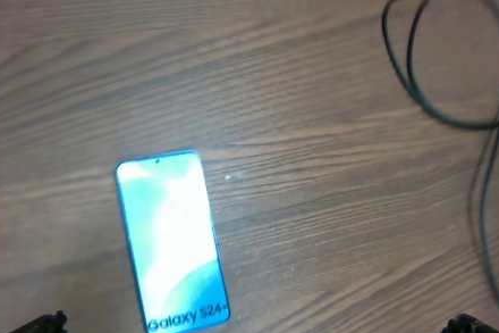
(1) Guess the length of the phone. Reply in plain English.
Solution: Approximately 159 mm.
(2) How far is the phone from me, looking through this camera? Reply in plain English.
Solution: It's about 333 mm away.
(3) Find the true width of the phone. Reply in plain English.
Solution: roughly 75 mm
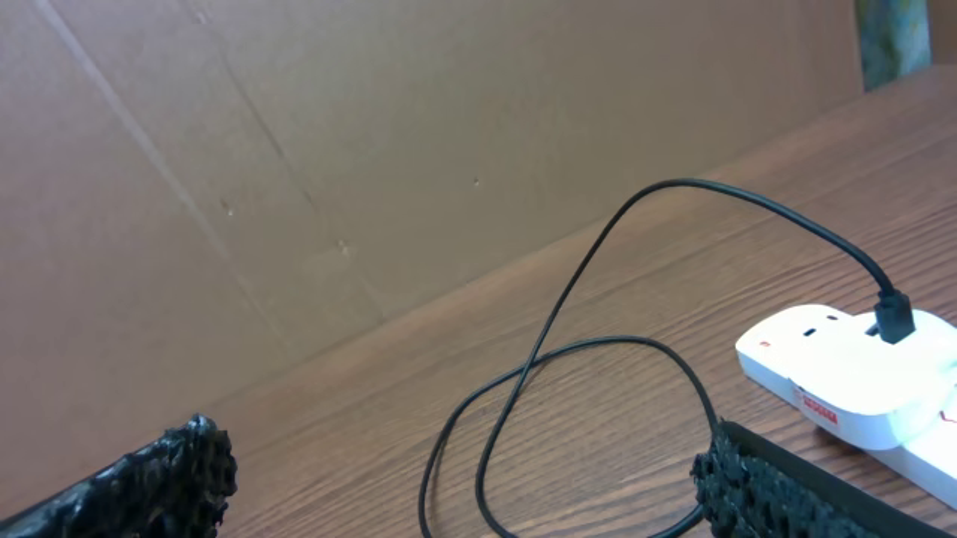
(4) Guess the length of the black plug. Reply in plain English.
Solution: Approximately 22 mm.
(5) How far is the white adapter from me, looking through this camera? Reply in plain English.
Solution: It's about 217 mm away.
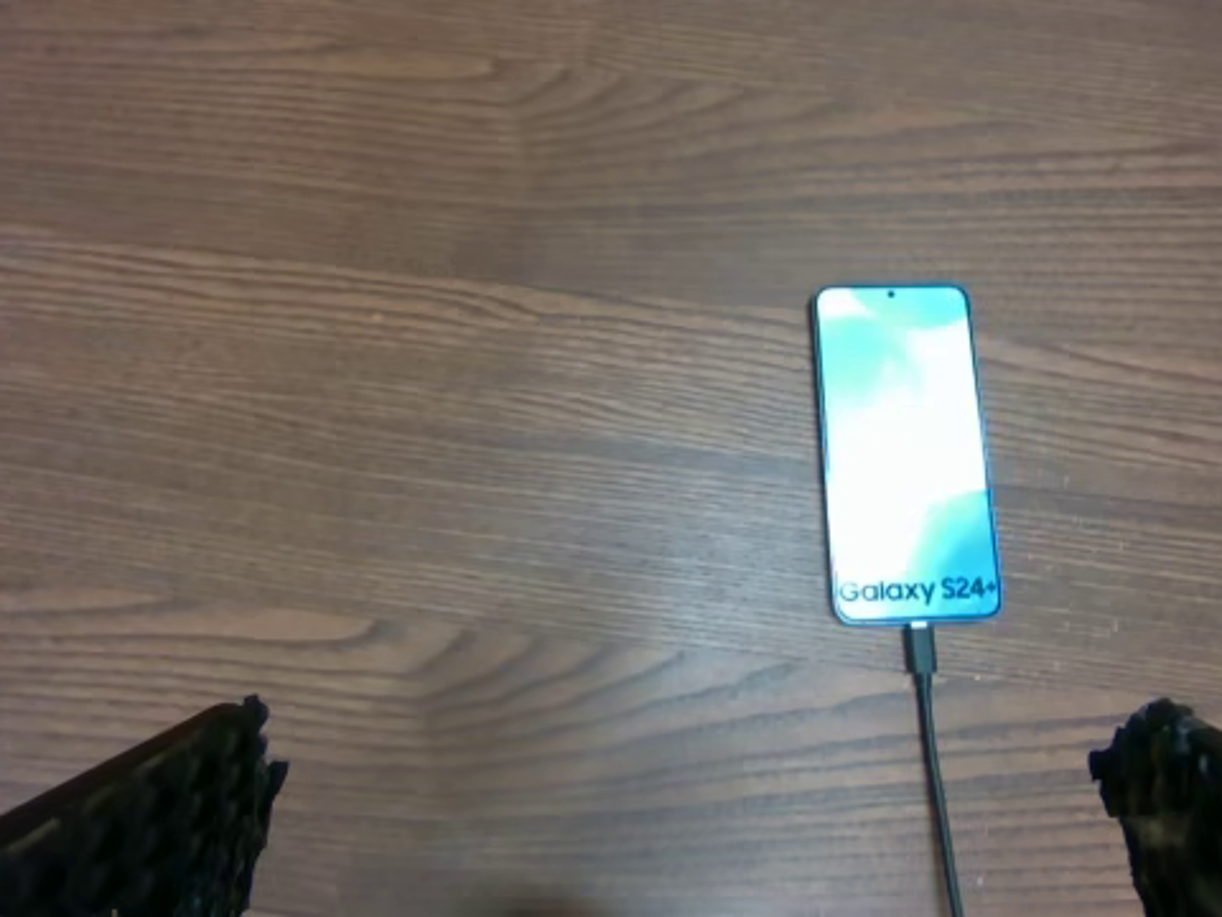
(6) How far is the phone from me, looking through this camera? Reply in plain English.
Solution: It's about 369 mm away.
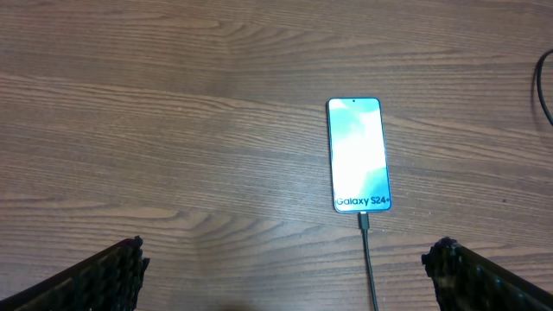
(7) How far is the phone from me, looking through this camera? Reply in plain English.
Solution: It's about 387 mm away.
